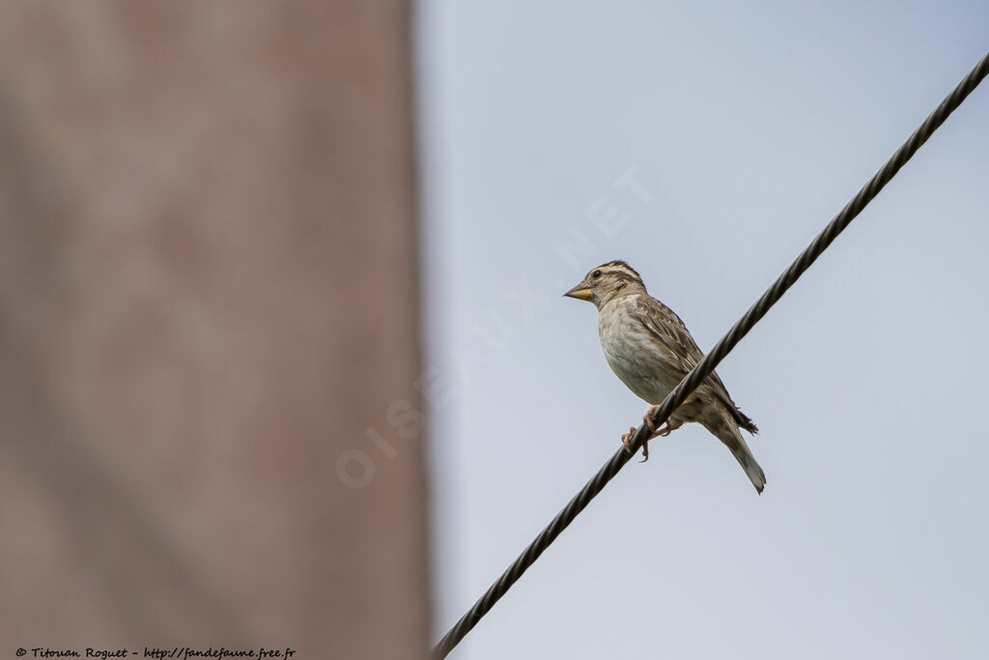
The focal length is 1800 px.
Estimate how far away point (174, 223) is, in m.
0.393
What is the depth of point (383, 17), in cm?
40.5
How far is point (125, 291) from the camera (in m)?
0.390
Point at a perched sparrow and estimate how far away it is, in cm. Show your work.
Location: (661, 360)
Endpoints: (589, 273), (761, 491)
Apparent size = sqrt((761 - 589)^2 + (491 - 273)^2) = 278 px
True size ≈ 13.7 cm
Depth = focal length * true size / apparent size = 1800 * 13.7 / 278 = 88.7 cm
